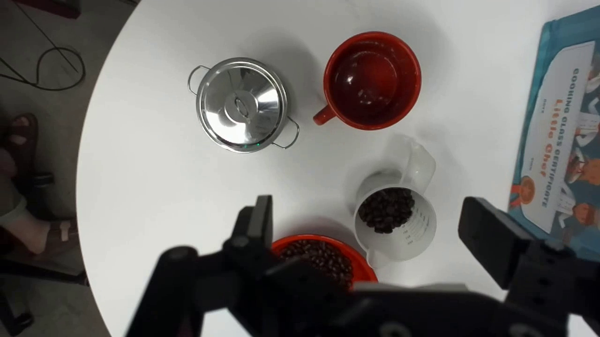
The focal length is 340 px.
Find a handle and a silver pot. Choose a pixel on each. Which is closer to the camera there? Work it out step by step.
Handle: at (290, 144), depth ≈ 44.4 cm
Silver pot: at (240, 97), depth ≈ 36.9 cm
Depths: 36.9 < 44.4
Closer to the camera: silver pot
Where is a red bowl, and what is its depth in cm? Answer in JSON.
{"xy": [363, 273], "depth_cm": 44.4}
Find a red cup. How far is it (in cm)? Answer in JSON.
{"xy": [371, 78], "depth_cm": 41.3}
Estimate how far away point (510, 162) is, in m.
0.422
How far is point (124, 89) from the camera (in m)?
0.452
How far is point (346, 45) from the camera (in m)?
0.329
